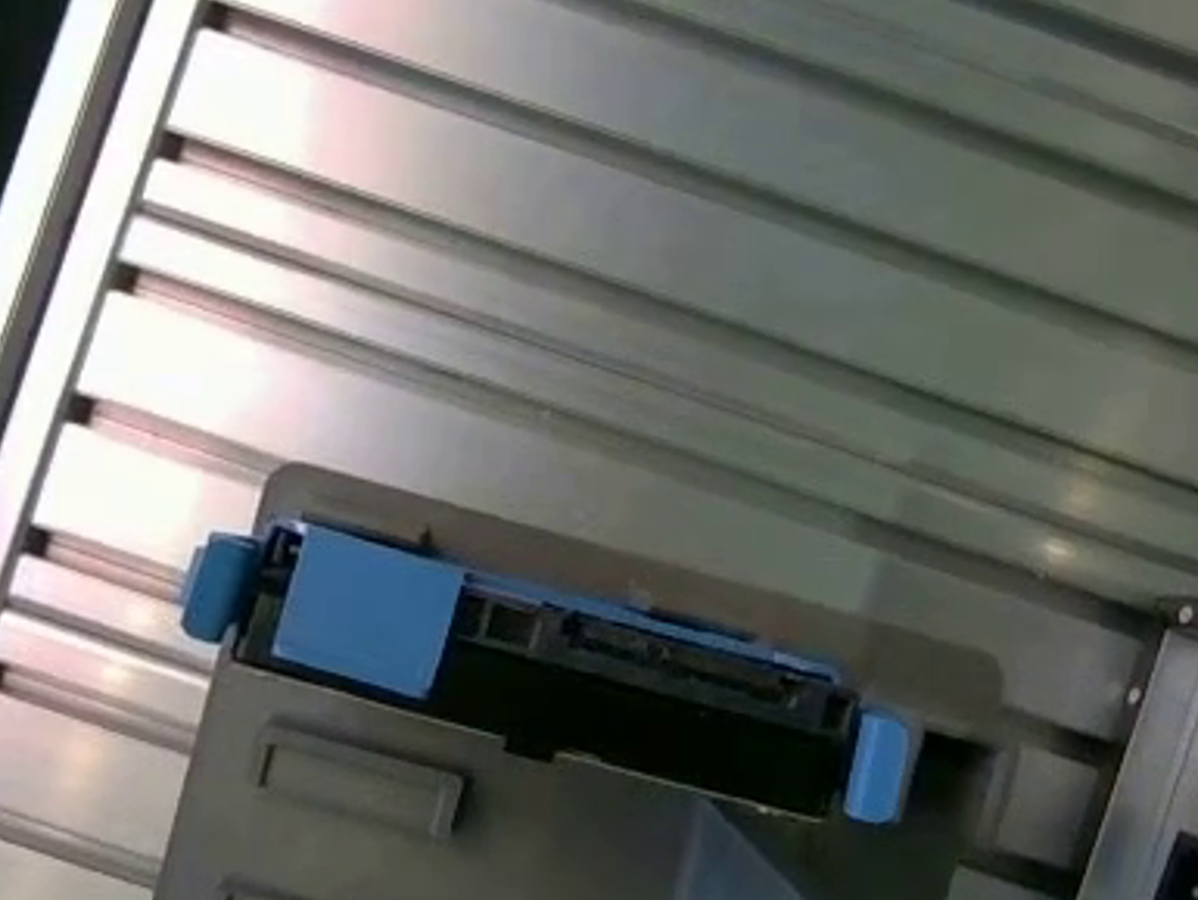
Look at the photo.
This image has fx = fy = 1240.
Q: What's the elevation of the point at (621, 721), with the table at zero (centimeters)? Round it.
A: 16 cm
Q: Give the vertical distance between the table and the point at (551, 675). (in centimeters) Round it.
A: 16 cm
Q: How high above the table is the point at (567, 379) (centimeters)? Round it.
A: 0 cm
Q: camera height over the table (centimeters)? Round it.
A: 35 cm
